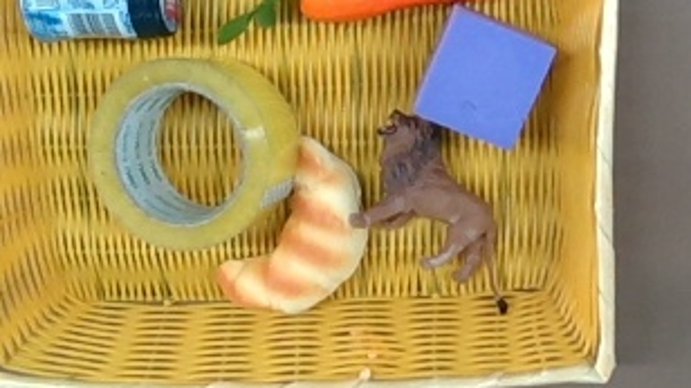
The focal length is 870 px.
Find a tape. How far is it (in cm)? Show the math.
Pixel: (151, 207)
Edges: (88, 154), (297, 154)
Size in pixels = 297 - 88 = 209 px
Real size ~ 11.9 cm
Distance = focal length * real size / size in pixels = 870 * 11.9 / 209 = 49.5 cm
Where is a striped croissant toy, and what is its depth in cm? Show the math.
Pixel: (319, 247)
Edges: (262, 307), (351, 169)
Size in pixels = sqrt((351 - 262)**2 + (307 - 169)**2) = 164 px
Real size ~ 10.4 cm
Distance = focal length * real size / size in pixels = 870 * 10.4 / 164 = 55.2 cm
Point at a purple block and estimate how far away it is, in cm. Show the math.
Pixel: (490, 66)
Edges: (462, 131), (506, 25)
Size in pixels = sqrt((506 - 462)**2 + (131 - 25)**2) = 115 px
Real size ~ 6.2 cm
Distance = focal length * real size / size in pixels = 870 * 6.2 / 115 = 46.9 cm
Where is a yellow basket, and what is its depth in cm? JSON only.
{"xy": [79, 308], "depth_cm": 56.8}
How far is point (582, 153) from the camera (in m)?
0.50
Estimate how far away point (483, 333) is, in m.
0.54
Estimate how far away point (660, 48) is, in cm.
53.0
